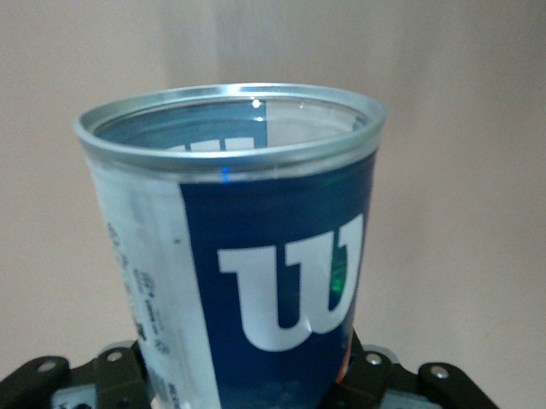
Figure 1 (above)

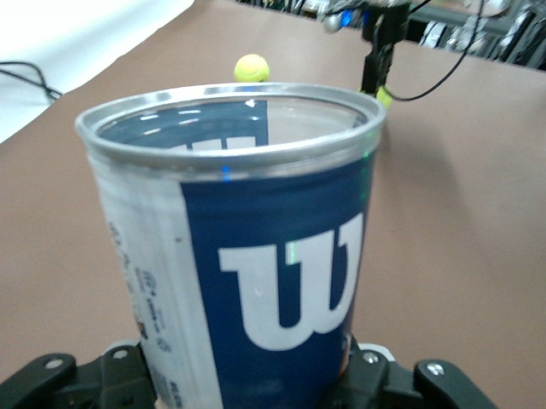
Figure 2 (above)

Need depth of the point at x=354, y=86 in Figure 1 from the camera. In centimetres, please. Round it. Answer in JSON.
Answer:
{"result_cm": 19}
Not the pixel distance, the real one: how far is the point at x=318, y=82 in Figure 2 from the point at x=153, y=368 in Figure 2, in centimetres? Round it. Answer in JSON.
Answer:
{"result_cm": 73}
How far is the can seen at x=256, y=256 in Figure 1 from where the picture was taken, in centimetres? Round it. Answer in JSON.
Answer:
{"result_cm": 7}
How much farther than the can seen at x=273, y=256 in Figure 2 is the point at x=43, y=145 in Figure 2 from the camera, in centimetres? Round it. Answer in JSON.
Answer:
{"result_cm": 40}
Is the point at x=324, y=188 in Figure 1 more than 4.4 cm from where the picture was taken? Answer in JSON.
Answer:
{"result": true}
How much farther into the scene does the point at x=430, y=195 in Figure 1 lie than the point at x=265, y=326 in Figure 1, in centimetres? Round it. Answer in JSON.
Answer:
{"result_cm": 13}
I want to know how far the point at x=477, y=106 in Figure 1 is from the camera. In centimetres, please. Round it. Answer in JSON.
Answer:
{"result_cm": 19}
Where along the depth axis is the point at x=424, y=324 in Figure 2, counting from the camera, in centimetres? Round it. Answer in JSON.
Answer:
{"result_cm": 36}
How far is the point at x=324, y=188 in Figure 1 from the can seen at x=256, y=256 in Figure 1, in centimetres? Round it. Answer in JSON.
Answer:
{"result_cm": 2}
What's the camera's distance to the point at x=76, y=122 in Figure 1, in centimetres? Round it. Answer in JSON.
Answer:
{"result_cm": 18}
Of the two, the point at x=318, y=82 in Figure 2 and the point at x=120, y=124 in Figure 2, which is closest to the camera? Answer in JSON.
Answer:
{"result": "point at x=120, y=124 in Figure 2"}
